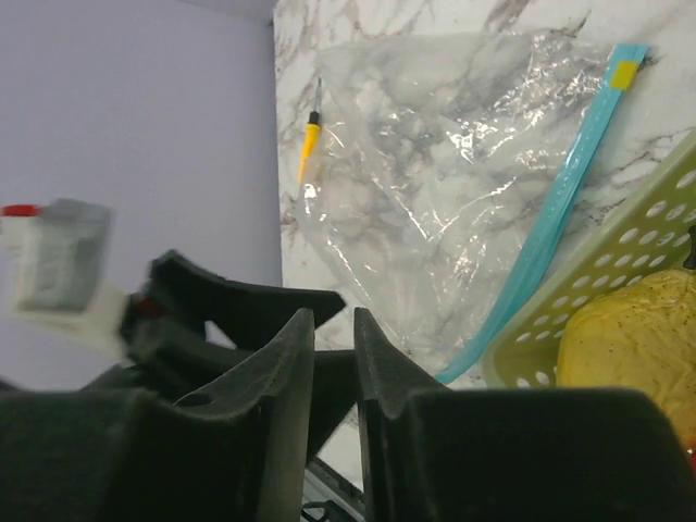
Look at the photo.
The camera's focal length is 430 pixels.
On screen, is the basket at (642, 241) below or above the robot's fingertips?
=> The basket at (642, 241) appears above the robot's fingertips in the frame.
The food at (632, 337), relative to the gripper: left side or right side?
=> That's right.
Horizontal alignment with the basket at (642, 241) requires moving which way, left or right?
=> My answer: right.
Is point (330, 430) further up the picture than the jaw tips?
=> No.
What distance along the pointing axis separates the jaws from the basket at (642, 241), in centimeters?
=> Approx. 4.6 centimeters.
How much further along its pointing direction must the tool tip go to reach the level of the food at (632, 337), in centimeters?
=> That'd be 1.1 centimeters.
